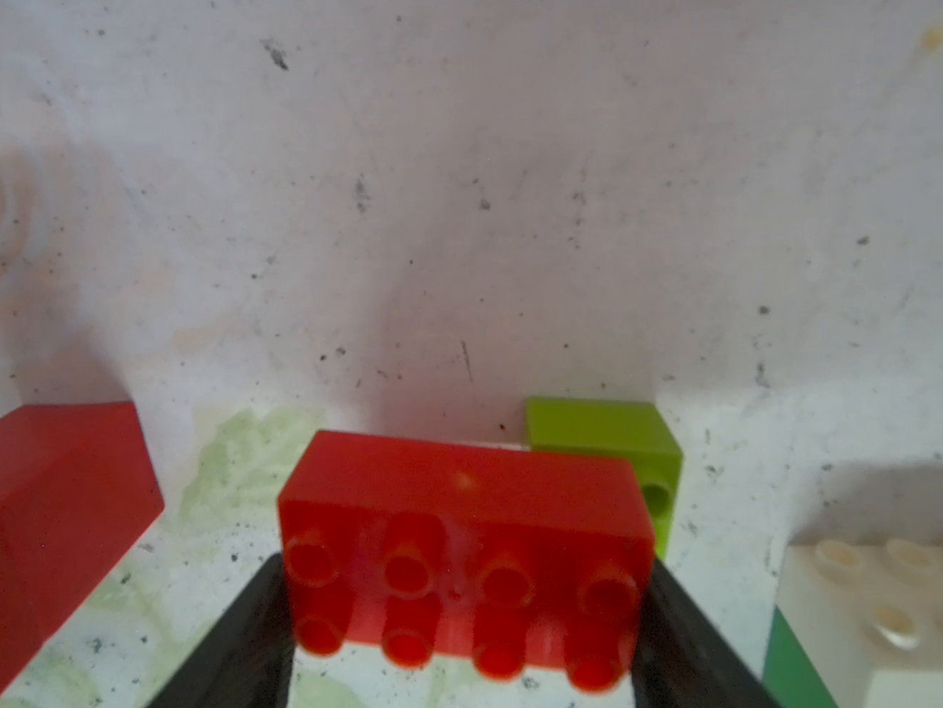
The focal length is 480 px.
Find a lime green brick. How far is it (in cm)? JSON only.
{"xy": [600, 428], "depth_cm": 10.9}
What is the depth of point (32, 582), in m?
0.102
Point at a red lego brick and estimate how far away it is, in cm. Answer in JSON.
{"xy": [481, 554], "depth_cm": 8.0}
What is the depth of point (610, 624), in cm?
8.0
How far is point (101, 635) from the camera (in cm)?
15.4
